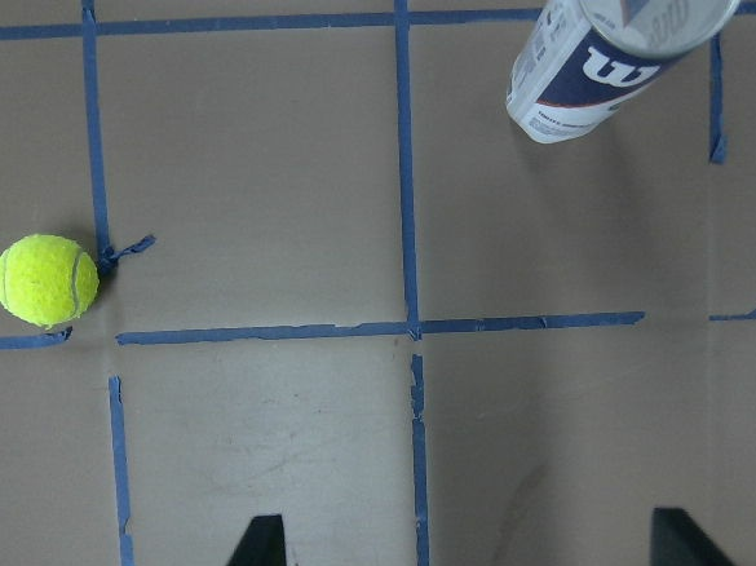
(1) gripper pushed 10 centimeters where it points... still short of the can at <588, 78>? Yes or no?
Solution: Yes
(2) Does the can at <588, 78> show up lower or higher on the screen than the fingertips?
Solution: Higher
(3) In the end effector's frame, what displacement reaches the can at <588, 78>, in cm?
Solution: Right: 7.8 centimeters, up: 16.4 centimeters, forward: 17.1 centimeters
